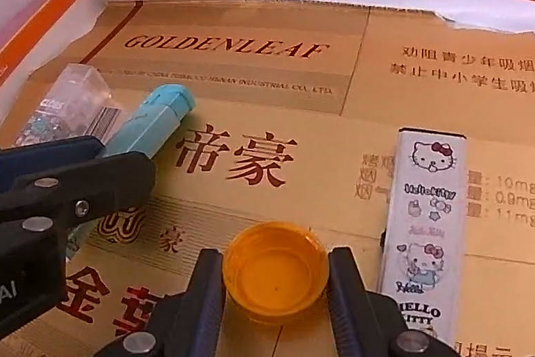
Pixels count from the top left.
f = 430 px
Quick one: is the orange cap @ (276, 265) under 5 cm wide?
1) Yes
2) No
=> 1) Yes
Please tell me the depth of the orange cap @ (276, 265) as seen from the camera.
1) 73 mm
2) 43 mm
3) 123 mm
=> 3) 123 mm
